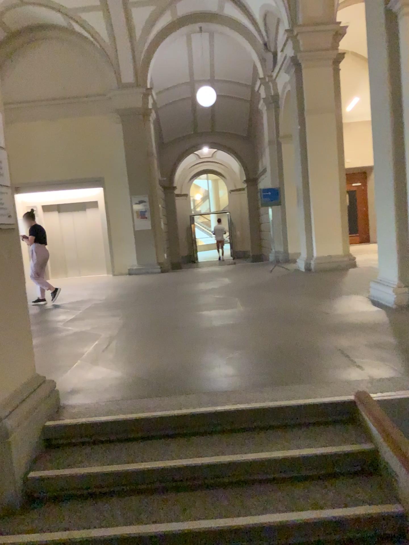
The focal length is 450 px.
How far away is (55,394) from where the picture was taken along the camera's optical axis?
113 inches

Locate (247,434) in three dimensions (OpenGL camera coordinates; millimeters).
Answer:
(236, -924, -2559)

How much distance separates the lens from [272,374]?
3.17m

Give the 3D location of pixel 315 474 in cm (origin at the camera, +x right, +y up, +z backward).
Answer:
(57, -105, -233)

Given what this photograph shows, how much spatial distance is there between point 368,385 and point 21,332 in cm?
212

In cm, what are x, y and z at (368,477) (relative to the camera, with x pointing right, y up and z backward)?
(82, -103, -227)

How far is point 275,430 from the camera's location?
8.45 feet

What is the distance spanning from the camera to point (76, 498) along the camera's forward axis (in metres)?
2.32

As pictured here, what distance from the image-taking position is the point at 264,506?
213 cm

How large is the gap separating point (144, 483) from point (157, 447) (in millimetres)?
198

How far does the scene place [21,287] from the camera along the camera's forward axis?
2.71 metres

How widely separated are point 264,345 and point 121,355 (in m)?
1.25

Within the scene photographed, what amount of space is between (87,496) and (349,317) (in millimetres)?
3211

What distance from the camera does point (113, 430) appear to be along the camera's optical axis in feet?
8.53

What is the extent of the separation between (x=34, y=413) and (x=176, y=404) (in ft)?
2.68

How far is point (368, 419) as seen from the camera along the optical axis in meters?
2.30

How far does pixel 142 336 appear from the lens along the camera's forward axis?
4.57 m
